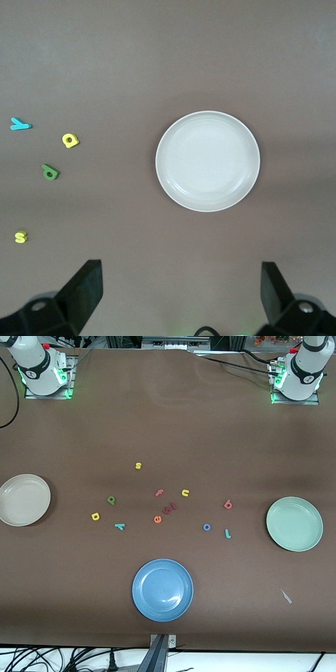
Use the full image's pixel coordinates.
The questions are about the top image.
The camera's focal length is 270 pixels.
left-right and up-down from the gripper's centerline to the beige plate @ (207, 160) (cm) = 2.5 to the right; 3.3 up
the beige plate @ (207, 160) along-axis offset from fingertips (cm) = 37.6
